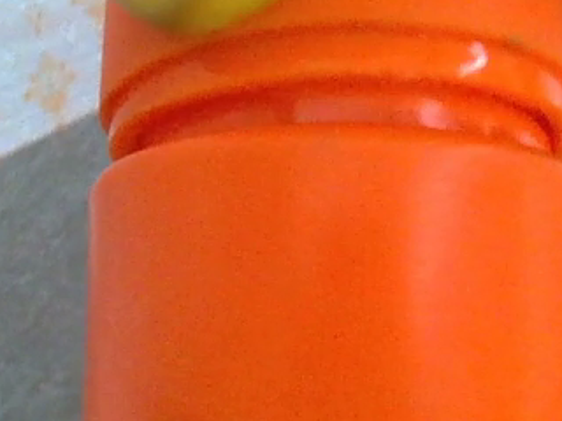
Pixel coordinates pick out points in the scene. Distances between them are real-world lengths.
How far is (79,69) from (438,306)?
0.645m

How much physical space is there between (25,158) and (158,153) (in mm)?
569

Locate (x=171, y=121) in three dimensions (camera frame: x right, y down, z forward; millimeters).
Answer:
(-9, -8, 62)

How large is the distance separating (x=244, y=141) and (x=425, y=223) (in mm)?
15

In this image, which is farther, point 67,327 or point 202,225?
point 67,327

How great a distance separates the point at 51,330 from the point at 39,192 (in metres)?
0.164

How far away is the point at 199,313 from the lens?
5.3cm

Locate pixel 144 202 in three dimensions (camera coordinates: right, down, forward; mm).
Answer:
(-11, -1, 57)

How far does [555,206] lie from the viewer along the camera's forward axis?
0.056 meters

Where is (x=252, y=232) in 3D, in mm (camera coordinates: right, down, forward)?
(-2, 2, 52)

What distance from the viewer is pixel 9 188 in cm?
54.7

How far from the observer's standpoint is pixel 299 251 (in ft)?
0.165

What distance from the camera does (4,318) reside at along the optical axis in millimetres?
419

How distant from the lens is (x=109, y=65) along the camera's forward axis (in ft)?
0.218

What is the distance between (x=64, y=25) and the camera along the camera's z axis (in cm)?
62.4

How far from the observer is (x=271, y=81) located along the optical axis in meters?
0.055

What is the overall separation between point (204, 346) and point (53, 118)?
24.48 inches

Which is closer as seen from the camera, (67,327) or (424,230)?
(424,230)

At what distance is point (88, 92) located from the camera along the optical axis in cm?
66.9

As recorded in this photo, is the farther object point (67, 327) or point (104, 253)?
point (67, 327)
